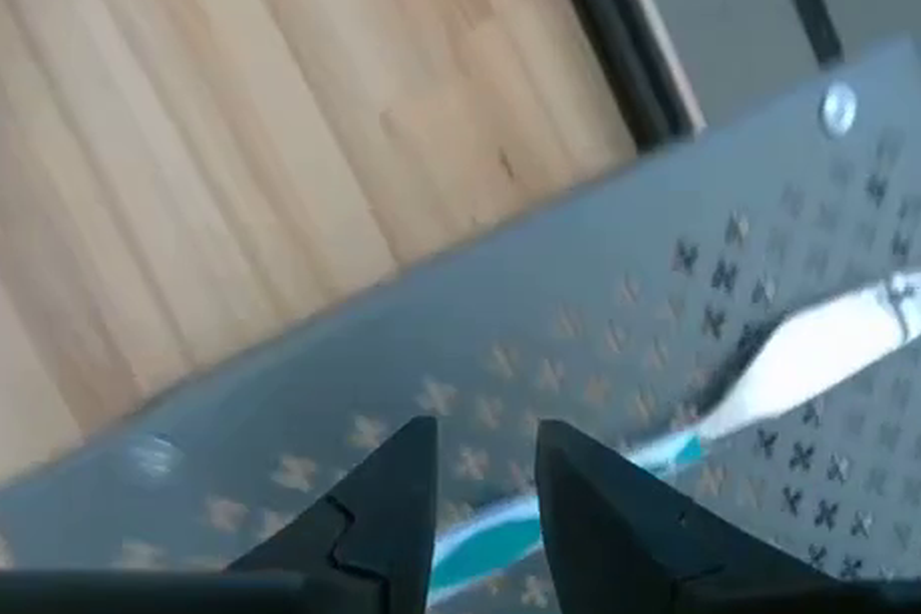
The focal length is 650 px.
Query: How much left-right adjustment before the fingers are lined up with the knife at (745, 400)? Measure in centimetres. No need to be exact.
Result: Right 6cm
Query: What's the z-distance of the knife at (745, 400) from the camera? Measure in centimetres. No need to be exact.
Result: 15cm
